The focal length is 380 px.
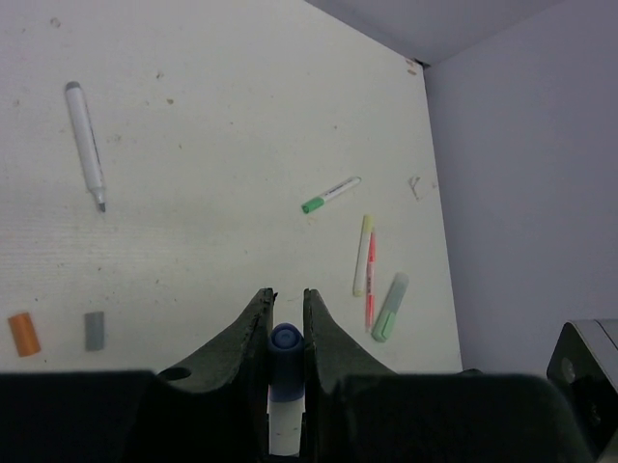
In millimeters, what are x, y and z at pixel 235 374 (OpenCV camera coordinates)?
(-16, 27, 73)

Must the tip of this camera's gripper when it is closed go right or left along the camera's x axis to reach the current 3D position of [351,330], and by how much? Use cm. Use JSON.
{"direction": "right", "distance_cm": 5.9}

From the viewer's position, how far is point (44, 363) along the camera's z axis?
11.08 inches

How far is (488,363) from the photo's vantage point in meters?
0.728

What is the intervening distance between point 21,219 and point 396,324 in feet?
1.589

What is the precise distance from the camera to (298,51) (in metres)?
0.522

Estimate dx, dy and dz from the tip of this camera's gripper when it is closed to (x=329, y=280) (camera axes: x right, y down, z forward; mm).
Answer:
(28, 36, 350)

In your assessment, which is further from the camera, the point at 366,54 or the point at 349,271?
the point at 366,54

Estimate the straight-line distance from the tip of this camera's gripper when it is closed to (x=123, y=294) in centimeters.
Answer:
24.0

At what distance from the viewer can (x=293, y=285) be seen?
1.494 ft

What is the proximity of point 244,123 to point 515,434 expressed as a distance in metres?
0.447

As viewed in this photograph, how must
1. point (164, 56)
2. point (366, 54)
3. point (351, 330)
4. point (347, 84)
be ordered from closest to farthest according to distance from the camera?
point (164, 56) → point (351, 330) → point (347, 84) → point (366, 54)

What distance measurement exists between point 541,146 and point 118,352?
28.11 inches

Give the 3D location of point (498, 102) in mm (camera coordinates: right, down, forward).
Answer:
(352, -252, 714)

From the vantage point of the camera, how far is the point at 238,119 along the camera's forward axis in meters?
0.437

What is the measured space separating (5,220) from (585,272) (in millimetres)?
762

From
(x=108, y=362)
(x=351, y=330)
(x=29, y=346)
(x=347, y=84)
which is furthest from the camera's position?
(x=347, y=84)

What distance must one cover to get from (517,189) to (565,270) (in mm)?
164

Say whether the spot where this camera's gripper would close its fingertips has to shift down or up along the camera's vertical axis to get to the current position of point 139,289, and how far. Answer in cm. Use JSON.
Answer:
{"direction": "down", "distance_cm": 2.5}

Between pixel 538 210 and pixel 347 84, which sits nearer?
pixel 347 84

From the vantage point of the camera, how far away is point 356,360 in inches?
3.21

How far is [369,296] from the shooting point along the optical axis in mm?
545

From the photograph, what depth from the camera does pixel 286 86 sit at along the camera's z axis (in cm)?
49.6

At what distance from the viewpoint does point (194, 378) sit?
0.070 m

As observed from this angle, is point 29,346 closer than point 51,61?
Yes

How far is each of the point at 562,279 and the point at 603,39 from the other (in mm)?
395

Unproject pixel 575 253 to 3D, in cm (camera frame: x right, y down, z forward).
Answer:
(43.9, 3.2, 62.6)
